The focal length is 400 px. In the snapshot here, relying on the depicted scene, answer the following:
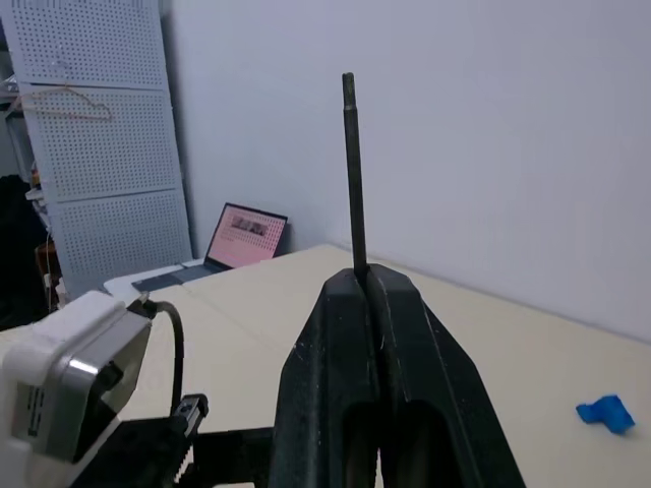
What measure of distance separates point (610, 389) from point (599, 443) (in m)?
0.093

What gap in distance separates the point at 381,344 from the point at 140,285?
1.113 m

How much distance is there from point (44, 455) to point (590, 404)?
47.7 centimetres

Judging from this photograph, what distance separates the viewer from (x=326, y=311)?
0.241ft

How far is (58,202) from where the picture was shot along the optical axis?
122.2 centimetres

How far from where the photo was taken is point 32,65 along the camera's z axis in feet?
3.630

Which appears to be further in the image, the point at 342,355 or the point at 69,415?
the point at 69,415

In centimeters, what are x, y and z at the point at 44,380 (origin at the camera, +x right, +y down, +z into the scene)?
(-9.3, 4.6, 13.4)

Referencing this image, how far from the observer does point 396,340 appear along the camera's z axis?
0.066 meters

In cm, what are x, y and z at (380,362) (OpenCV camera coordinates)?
(1.1, 2.0, 6.9)

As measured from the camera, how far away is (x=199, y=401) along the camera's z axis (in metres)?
0.208

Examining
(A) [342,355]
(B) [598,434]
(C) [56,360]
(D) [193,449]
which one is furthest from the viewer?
(B) [598,434]

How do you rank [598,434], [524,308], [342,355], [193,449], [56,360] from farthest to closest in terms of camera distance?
[524,308] > [598,434] > [193,449] > [56,360] > [342,355]

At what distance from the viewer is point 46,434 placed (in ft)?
0.455

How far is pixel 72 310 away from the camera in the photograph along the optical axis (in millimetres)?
161

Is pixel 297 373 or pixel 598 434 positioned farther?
pixel 598 434

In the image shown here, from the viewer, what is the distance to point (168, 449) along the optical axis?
169 mm

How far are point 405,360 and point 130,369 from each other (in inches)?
5.78

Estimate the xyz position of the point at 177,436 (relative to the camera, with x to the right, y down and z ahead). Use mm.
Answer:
(-63, 86, 178)

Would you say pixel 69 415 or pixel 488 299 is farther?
pixel 488 299

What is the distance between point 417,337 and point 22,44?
1.426m

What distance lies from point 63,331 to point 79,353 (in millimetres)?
11

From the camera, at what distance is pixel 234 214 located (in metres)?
1.201
